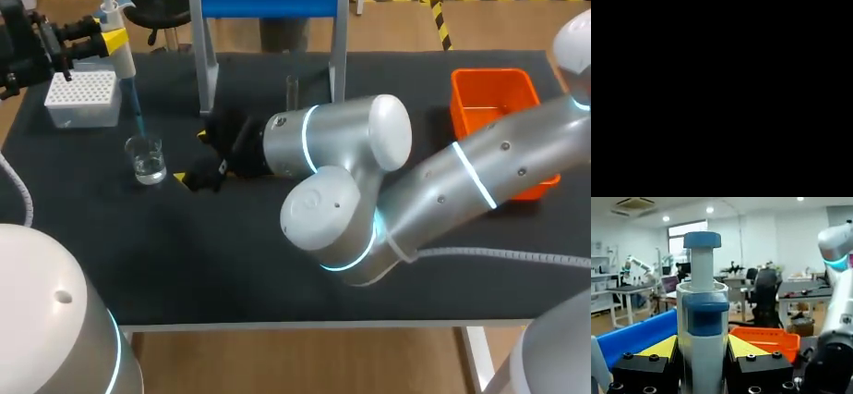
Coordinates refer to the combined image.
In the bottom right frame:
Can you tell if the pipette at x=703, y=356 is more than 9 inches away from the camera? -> no
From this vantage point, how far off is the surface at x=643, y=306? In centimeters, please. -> Around 492.2 centimeters.
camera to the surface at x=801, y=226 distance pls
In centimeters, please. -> Somewhere near 494.9 centimeters.
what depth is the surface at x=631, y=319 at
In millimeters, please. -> 3100 millimeters, roughly.
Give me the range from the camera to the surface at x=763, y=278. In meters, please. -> I'd estimate 2.722 meters.
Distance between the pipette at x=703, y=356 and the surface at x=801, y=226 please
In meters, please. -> Roughly 5.680 meters.
